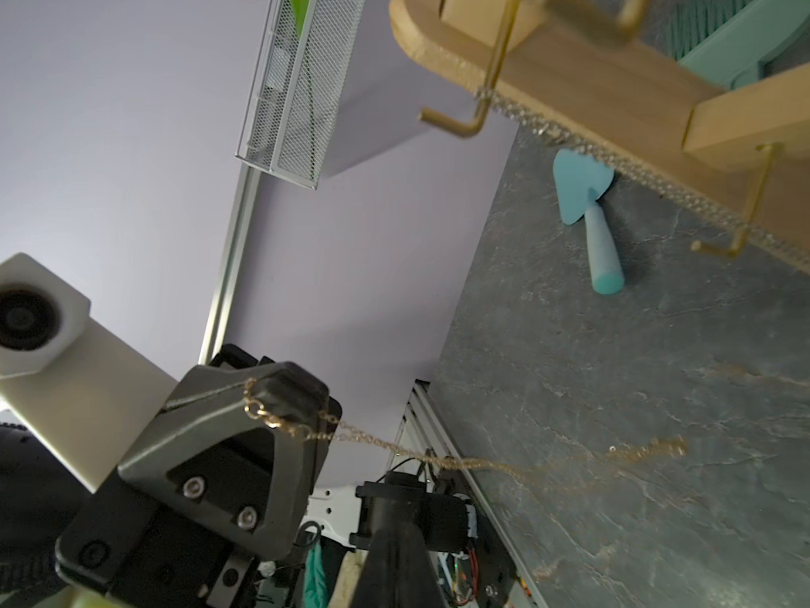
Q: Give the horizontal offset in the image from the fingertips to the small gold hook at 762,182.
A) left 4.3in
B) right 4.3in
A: B
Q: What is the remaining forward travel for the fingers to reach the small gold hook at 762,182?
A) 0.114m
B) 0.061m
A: B
